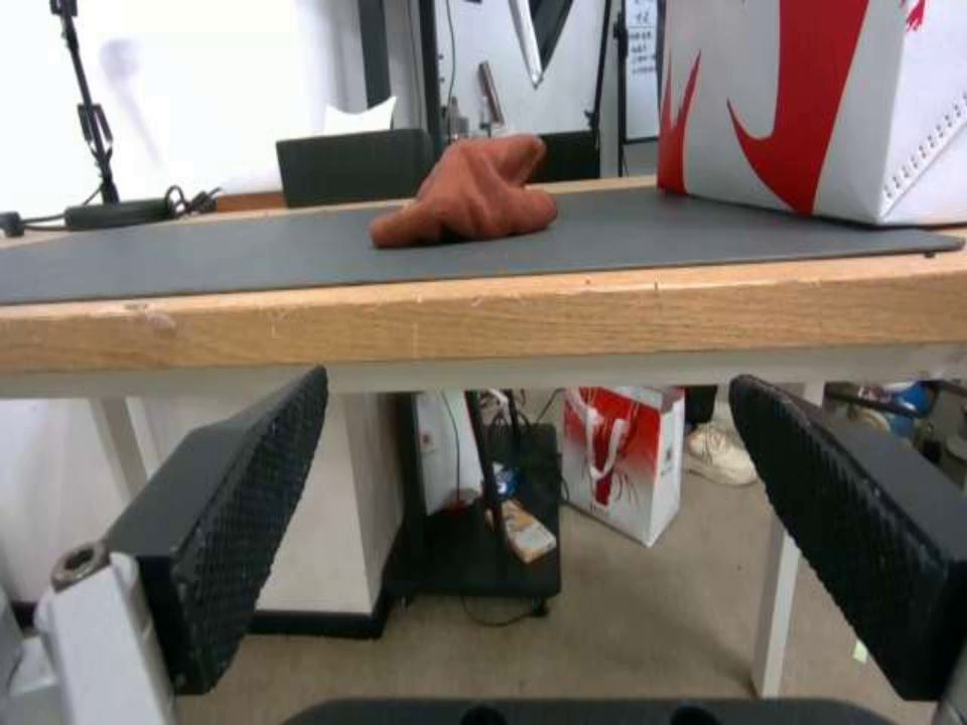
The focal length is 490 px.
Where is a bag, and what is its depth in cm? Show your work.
Position in the image: (623, 431)
Opposite edges: (562, 462), (681, 468)
Size in pixels = √((681 - 562)² + (468 - 462)²) = 119 px
True size ≈ 31.8 cm
Depth = focal length × true size / size in pixels = 490 × 31.8 / 119 = 130.9 cm
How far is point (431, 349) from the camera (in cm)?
21.5
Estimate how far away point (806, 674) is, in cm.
97.6
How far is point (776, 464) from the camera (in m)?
0.107
